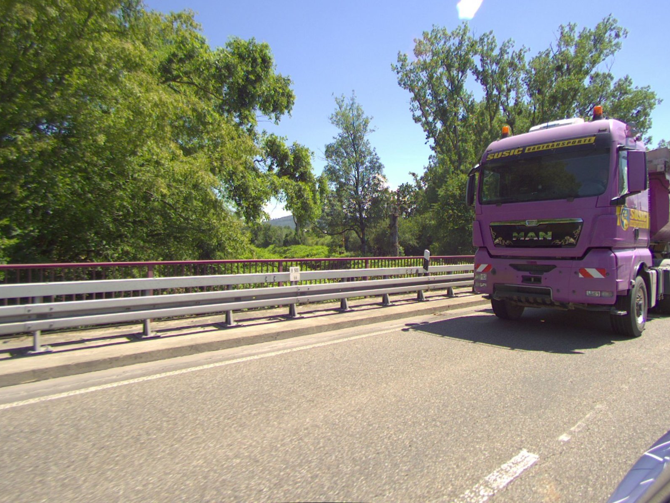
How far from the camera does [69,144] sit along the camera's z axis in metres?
10.1

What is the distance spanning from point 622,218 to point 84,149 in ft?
37.0

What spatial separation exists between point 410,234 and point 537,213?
68.8m

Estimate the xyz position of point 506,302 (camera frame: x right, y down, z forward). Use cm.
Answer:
(355, 101, 874)

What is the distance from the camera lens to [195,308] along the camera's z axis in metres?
6.19

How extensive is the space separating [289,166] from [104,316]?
12.2 m

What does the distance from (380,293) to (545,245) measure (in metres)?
3.30

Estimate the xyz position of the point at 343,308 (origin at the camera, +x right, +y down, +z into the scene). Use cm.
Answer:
(17, 114, 863)

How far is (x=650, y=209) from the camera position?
7651mm

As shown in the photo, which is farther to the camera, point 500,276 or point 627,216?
point 500,276

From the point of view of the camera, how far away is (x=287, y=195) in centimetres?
1493

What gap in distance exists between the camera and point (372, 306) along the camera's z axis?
9076mm

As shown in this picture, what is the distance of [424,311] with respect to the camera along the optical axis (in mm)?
9315

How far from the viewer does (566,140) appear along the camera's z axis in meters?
7.27

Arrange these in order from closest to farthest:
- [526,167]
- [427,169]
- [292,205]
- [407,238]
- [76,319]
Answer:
[76,319], [526,167], [292,205], [427,169], [407,238]

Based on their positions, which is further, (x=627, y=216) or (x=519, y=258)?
(x=519, y=258)

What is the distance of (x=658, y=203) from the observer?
30.3ft

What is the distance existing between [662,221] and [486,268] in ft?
14.7

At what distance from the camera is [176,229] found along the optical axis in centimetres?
1156

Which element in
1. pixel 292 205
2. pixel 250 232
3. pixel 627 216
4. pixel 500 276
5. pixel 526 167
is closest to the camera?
pixel 627 216

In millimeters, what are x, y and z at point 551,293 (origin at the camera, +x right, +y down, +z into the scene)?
(3690, 687, 7200)

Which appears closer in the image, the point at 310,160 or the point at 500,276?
the point at 500,276

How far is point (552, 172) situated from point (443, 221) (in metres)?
47.1
